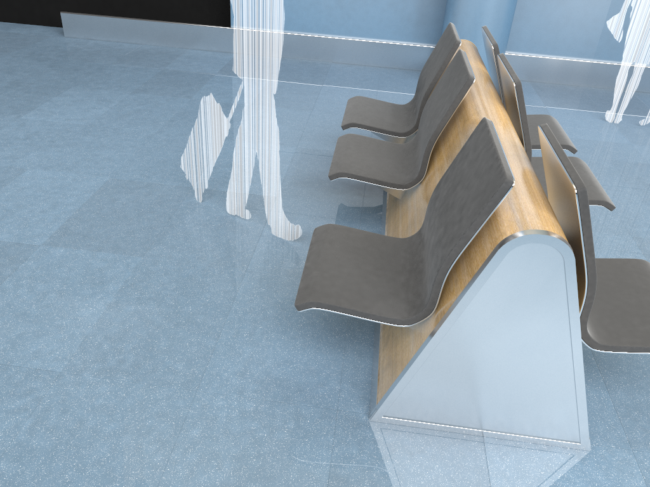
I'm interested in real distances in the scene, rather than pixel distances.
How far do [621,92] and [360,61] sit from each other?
2403mm

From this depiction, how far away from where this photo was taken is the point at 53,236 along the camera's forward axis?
2720 millimetres

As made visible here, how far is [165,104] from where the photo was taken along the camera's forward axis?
437 centimetres

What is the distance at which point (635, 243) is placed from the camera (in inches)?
119

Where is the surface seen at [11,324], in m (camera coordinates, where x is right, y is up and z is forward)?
(-1.22, -0.31, 2.18)

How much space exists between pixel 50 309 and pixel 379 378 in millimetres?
1347

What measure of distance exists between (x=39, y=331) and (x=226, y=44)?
4300 mm

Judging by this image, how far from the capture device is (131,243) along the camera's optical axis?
2.71m

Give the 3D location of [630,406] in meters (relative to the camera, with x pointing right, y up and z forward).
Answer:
(1.10, -0.59, 2.03)

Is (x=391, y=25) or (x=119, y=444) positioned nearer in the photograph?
(x=119, y=444)

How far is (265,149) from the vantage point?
8.67ft

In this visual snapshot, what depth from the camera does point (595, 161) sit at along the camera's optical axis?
395 cm

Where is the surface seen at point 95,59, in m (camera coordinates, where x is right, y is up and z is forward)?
(-2.15, 1.72, 5.26)

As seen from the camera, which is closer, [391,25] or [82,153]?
[82,153]

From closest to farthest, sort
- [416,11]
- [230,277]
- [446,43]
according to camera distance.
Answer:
[230,277] < [446,43] < [416,11]

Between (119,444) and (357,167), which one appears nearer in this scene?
(119,444)

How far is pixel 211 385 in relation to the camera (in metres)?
1.98

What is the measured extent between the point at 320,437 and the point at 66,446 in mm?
787

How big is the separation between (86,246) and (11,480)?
4.12 ft

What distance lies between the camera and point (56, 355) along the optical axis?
6.76 feet

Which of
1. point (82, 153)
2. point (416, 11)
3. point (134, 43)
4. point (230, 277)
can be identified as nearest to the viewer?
point (230, 277)

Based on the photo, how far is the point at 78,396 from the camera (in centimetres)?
191

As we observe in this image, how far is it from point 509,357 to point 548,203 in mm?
476
